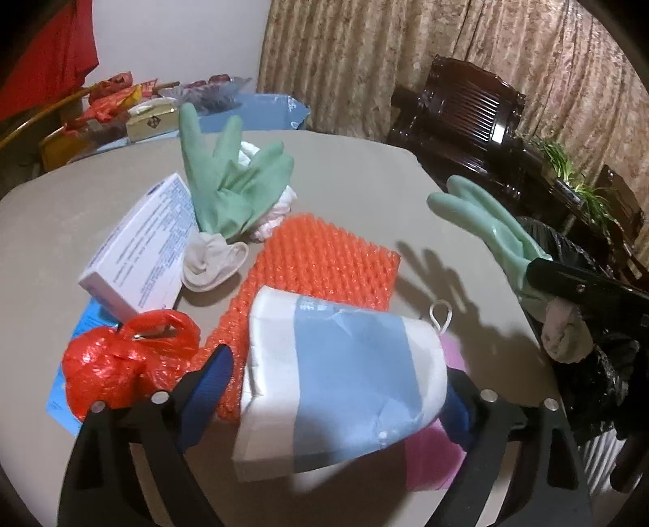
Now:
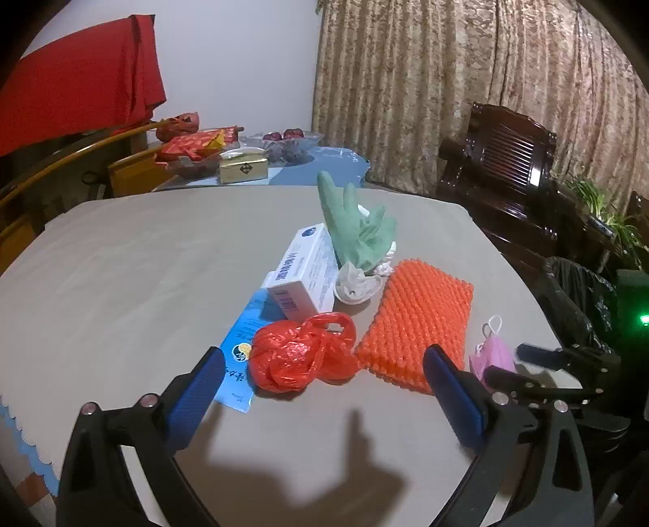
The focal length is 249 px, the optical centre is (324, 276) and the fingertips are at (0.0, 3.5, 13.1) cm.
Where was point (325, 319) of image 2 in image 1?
[147, 322]
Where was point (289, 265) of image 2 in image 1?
[106, 244]
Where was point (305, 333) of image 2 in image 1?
[106, 352]
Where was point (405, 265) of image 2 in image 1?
[286, 225]
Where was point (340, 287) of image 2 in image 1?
[184, 265]
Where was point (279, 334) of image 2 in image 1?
[76, 355]
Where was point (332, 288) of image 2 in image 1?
[177, 267]
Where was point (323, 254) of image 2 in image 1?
[161, 219]
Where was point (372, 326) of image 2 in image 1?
[216, 327]
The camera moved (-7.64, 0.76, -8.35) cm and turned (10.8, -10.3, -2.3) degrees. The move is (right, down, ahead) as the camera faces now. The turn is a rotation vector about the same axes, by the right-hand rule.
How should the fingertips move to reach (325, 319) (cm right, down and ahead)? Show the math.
Match in image 1: (147, 322)
Lens distortion: too large to triangulate
Depth by eye ≈ 19.8 cm
Right of the camera = (x − centre x) × depth / focal length = (325 − 324) × 19.8 / 249 = 0.1 cm
Down from the camera = (y − centre y) × depth / focal length = (319 − 276) × 19.8 / 249 = 3.4 cm
From the fingertips = (right, down, depth) − fingertips = (0.1, 3.4, 19.8) − (0.0, 3.5, 13.1) = (0.1, -0.1, 6.7) cm
Is that point where the fingertips would close? no
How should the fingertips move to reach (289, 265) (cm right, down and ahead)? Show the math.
Match in image 1: (106, 244)
Lens distortion: too large to triangulate
Depth by eye ≈ 20.9 cm
Right of the camera = (x − centre x) × depth / focal length = (289 − 324) × 20.9 / 249 = -2.9 cm
Down from the camera = (y − centre y) × depth / focal length = (265 − 276) × 20.9 / 249 = -0.9 cm
From the fingertips = (right, down, depth) − fingertips = (-2.9, -0.9, 20.9) − (0.0, 3.5, 13.1) = (-2.9, -4.4, 7.8) cm
Is that point where the fingertips would close? no
